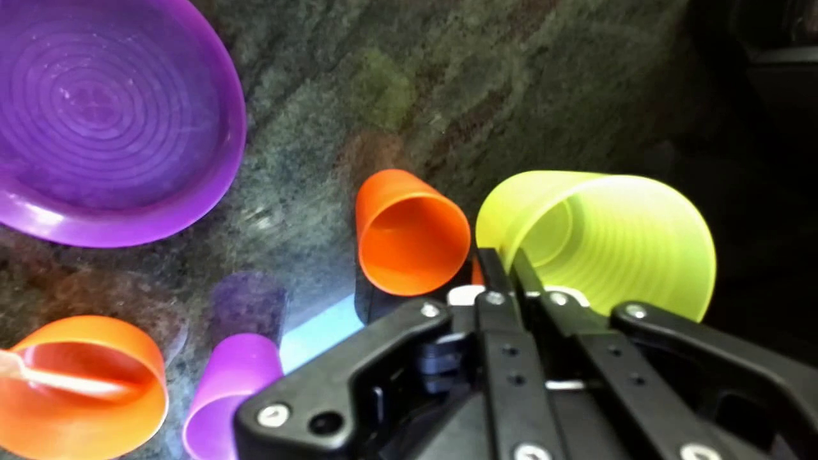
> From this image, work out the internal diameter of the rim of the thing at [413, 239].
7.1 cm.
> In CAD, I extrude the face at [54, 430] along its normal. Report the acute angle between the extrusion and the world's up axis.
76°.
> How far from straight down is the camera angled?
29°.
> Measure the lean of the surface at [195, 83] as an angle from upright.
88°.
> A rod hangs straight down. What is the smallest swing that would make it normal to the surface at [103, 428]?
68°.
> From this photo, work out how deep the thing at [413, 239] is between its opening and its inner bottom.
7.3 cm.
